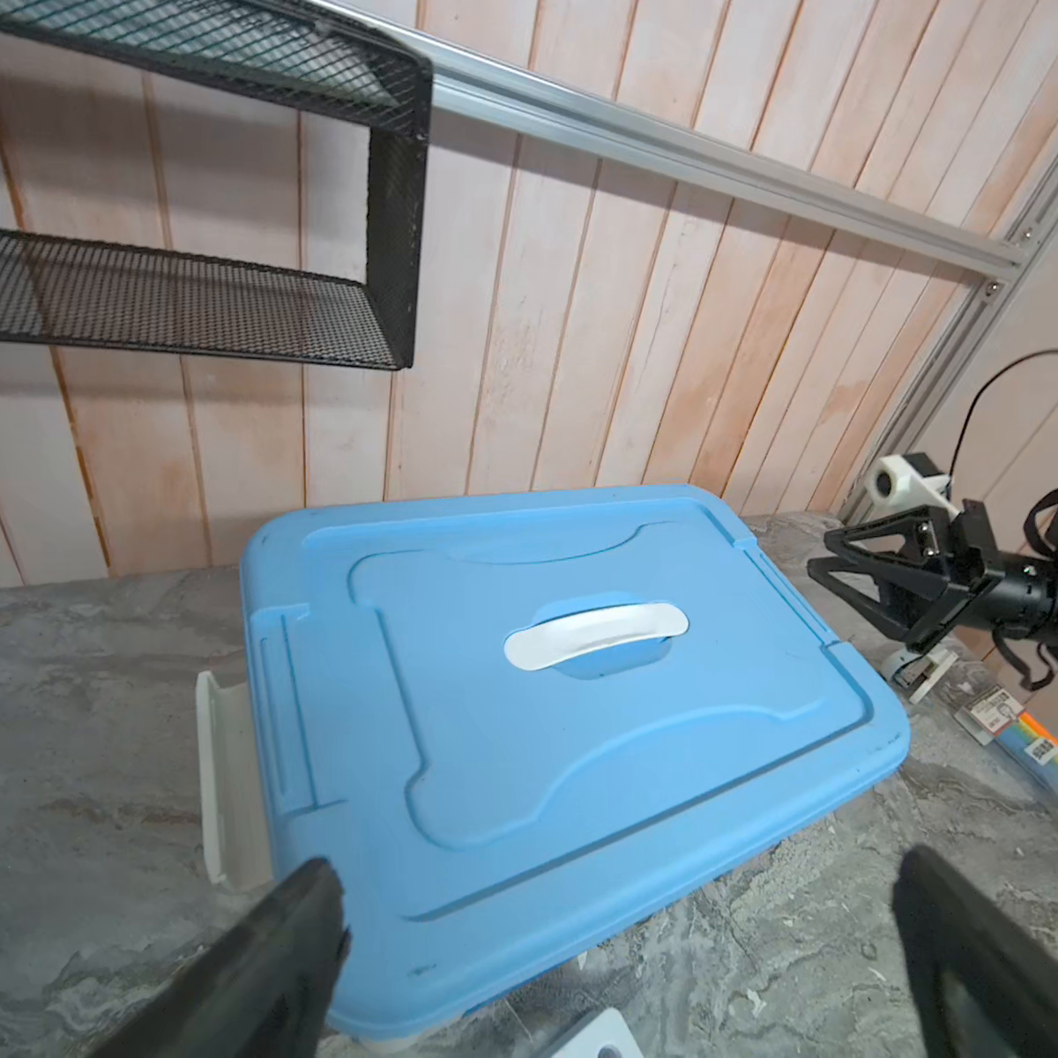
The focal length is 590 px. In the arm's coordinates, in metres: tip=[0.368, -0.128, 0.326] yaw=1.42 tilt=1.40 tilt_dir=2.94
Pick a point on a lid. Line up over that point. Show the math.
Lid: at (560, 707)
Spot straight below the gripper: below the image
Offset right in the image ≈ 0.011 m
Offset up in the image ≈ 0.141 m
Image right, in the arm's axes = (cos(yaw), sin(yaw)) = (cos(1.42), sin(1.42)) = (0.150, 0.989)
Image up, in the arm's axes = (-sin(yaw), cos(yaw)) = (-0.989, 0.150)
Move = offset right · image right + offset up · image up = 0.011 · (0.150, 0.989) + 0.141 · (-0.989, 0.150) = (-0.138, 0.032) m
New position = tip + move = (0.368, -0.128) + (-0.138, 0.032) = (0.230, -0.096) m
Distance to move = √((-0.138)² + 0.032²) = 0.142 m
Already lined up (within 0.02 m)? 0.142 ≥ 0.02, so no
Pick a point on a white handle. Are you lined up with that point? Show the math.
White handle: at (613, 626)
Spot straight below the gripper: below the image
Offset right in the image ≈ 0.038 m
Offset up in the image ≈ 0.198 m
Image right, in the arm's axes = (cos(yaw), sin(yaw)) = (cos(1.42), sin(1.42)) = (0.150, 0.989)
Image up, in the arm's axes = (-sin(yaw), cos(yaw)) = (-0.989, 0.150)
Move = offset right · image right + offset up · image up = 0.038 · (0.150, 0.989) + 0.198 · (-0.989, 0.150) = (-0.190, 0.067) m
New position = tip + move = (0.368, -0.128) + (-0.190, 0.067) = (0.178, -0.061) m
Distance to move = √((-0.190)² + 0.067²) = 0.201 m
Lined up (within 0.02 m)? 0.201 ≥ 0.02, so no
